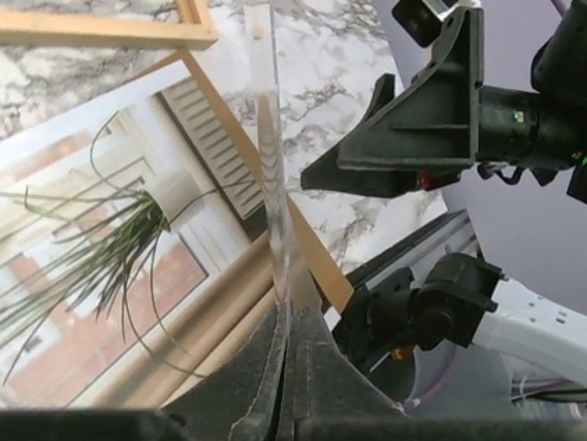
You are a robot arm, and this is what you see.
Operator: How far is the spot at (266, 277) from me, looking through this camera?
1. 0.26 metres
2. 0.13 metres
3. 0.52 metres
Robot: 3. 0.52 metres
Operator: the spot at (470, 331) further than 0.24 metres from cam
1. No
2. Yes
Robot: 2. Yes
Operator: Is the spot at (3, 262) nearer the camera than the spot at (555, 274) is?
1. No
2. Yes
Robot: 2. Yes
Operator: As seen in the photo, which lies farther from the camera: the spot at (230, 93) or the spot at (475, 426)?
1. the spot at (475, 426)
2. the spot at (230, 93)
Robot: 2. the spot at (230, 93)
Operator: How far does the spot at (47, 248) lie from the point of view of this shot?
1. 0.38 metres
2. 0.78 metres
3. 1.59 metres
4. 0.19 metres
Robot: 1. 0.38 metres
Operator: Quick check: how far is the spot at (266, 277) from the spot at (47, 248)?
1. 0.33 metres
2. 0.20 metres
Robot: 2. 0.20 metres
